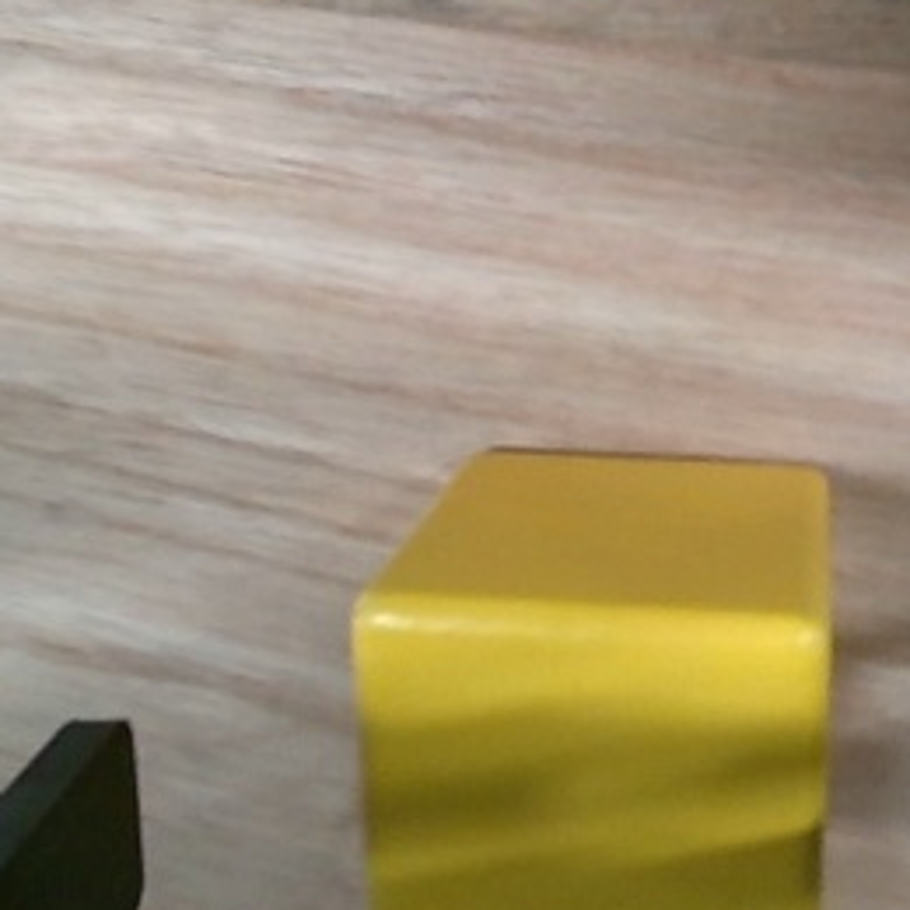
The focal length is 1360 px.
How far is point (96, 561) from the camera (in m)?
0.20
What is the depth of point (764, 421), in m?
0.18
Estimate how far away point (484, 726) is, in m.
0.14
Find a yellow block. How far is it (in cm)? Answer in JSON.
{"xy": [593, 642], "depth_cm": 13.5}
